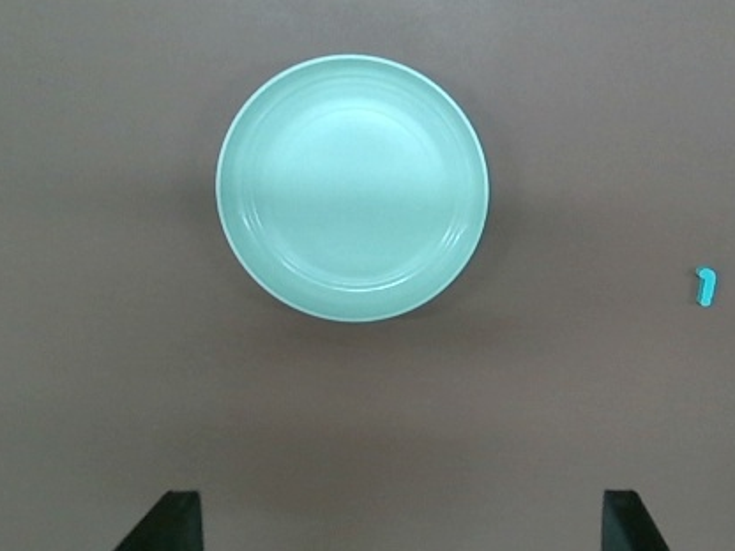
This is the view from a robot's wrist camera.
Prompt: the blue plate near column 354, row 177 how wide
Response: 196 millimeters

